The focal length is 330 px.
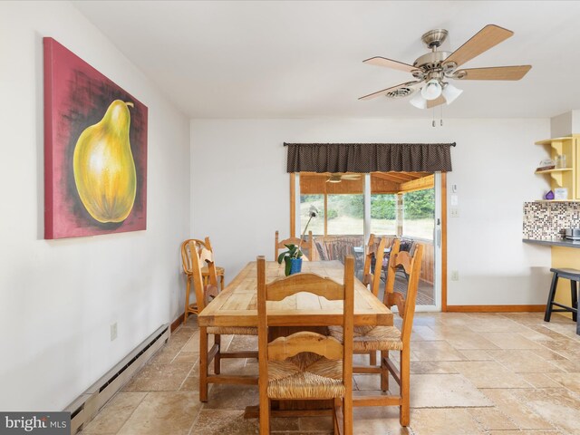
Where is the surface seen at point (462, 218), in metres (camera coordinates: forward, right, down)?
(4.22, 2.21, 0.02)

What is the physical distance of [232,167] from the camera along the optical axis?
4.21 meters

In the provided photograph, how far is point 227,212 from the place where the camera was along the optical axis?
4.21 metres

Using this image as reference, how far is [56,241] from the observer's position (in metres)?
1.78

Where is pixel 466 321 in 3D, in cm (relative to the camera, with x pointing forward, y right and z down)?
(382, 205, 121)

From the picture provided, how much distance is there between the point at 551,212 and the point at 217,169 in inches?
169

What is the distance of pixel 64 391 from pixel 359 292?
5.81 feet

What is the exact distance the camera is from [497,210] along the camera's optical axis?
4.21 metres

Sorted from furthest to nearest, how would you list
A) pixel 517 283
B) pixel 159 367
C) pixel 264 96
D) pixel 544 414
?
pixel 517 283
pixel 264 96
pixel 159 367
pixel 544 414

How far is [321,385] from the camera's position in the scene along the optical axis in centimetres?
146

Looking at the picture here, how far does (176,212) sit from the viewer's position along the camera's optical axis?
146 inches

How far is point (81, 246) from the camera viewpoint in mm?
1982

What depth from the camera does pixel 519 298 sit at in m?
4.19

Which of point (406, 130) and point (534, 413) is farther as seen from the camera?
point (406, 130)

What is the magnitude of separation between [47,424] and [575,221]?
216 inches

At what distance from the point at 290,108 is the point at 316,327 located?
2.59 m

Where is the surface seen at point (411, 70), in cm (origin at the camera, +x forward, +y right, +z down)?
(212, 79, -95)

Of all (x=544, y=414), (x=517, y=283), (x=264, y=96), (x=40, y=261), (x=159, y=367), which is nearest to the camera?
(x=40, y=261)

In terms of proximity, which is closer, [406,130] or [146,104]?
[146,104]

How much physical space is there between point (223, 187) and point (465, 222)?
3133 mm

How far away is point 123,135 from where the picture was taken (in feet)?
7.93

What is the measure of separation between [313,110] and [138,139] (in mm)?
1999

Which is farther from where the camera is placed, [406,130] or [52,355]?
[406,130]
